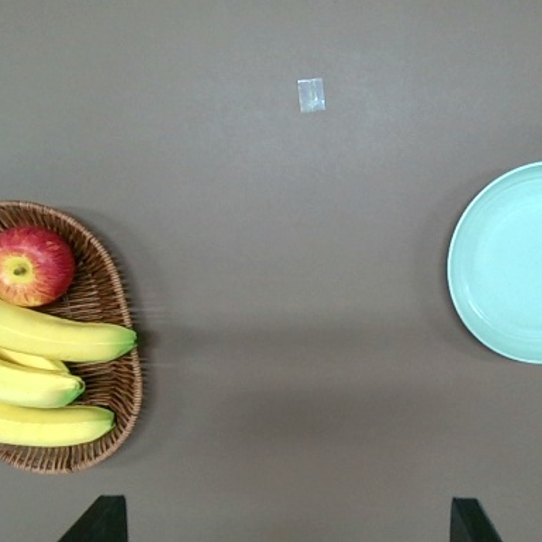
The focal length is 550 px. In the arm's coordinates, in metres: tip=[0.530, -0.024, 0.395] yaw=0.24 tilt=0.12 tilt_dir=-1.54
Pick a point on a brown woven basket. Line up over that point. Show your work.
Brown woven basket: pixel (96, 297)
Going straight down, the gripper lands at: (324, 284)
Error right in the image ≈ -0.225 m
Error up in the image ≈ -0.007 m
Image right, in the arm's axes = (cos(yaw), sin(yaw)) = (cos(0.24), sin(0.24)) = (0.971, 0.238)
Image up, in the arm's axes = (-sin(yaw), cos(yaw)) = (-0.238, 0.971)
Move = error right * image right + error up * image up = -0.225 * (0.971, 0.238) + (-0.007) * (-0.238, 0.971) = (-0.217, -0.060) m
Target = tip + move = (0.530, -0.024) + (-0.217, -0.060) = (0.313, -0.084) m
Distance to move = sqrt((-0.217)^2 + (-0.060)^2) = 0.225 m
Lined up to begin with (within 0.02 m)? 0.225 >= 0.02, so no
